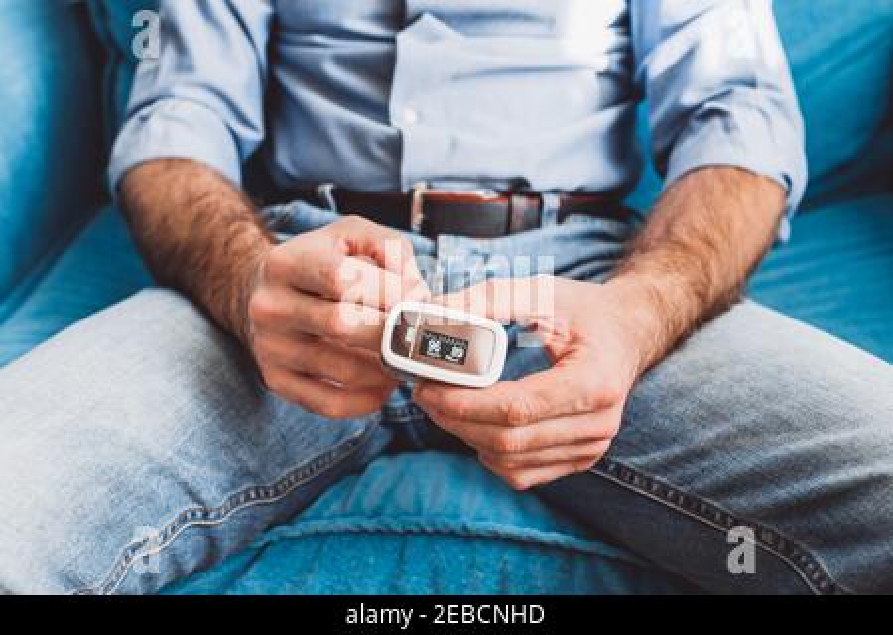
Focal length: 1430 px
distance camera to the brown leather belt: 4.9 ft
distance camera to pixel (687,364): 4.5 ft
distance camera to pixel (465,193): 5.0 ft
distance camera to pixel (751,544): 4.2 ft
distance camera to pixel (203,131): 5.0 ft
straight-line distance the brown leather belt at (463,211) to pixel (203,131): 1.0 ft
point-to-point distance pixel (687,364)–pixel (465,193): 1.0 ft
